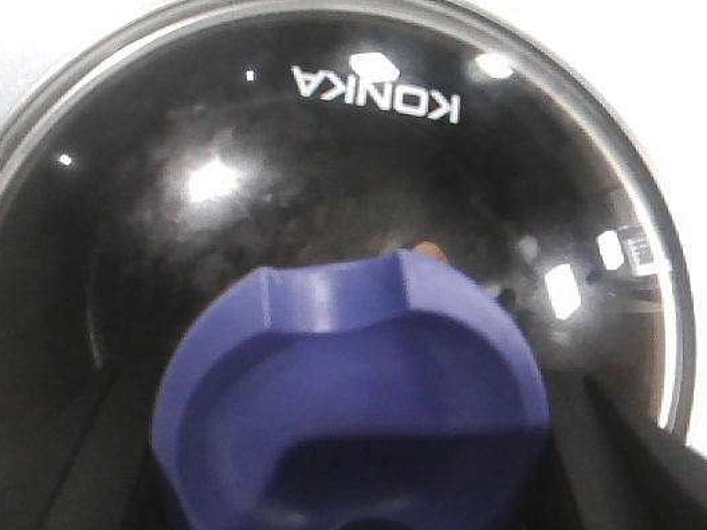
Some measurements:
Q: Which is farther from the spot the photo was taken from, pixel (401, 19) or pixel (675, 39)?
A: pixel (675, 39)
Q: camera to pixel (667, 397) distance pls
(Unit: inches)
A: around 6.2 inches
Q: Is pixel (700, 137) nearer to the camera than pixel (239, 295), or the other way round?
A: pixel (239, 295)
Q: Quick one: depth of pixel (0, 239), in inches?
A: around 5.7 inches
Q: Distance, pixel (239, 295) to pixel (675, 39), in inches?
A: around 8.9 inches
Q: Say the depth of pixel (106, 383). (Unit: inches)
A: around 3.8 inches
Q: I need the actual distance from pixel (700, 137) to pixel (0, 239), not the on-screen one. (Unit: inches)
A: around 9.3 inches
Q: Quick check: how far is pixel (667, 397) from pixel (106, 383), in inches?
A: around 4.9 inches
